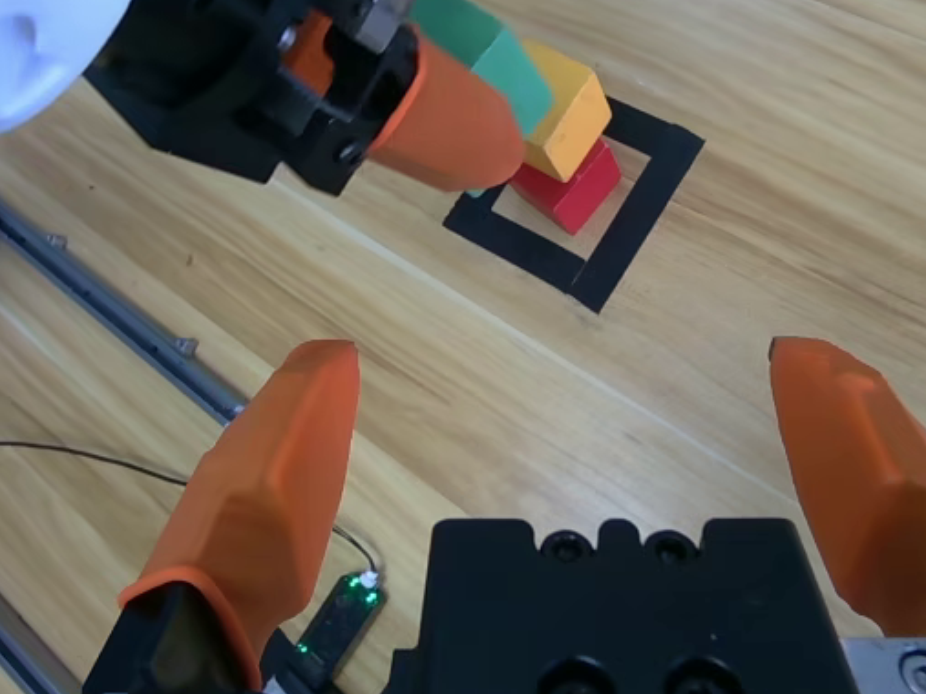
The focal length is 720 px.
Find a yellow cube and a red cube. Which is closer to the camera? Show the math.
Yellow cube: at (570, 126), depth ≈ 29.9 cm
Red cube: at (567, 203), depth ≈ 33.8 cm
Comparison: 29.9 < 33.8
Closer: yellow cube
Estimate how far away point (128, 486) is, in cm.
41.8
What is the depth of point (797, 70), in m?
0.350
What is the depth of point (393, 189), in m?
0.404
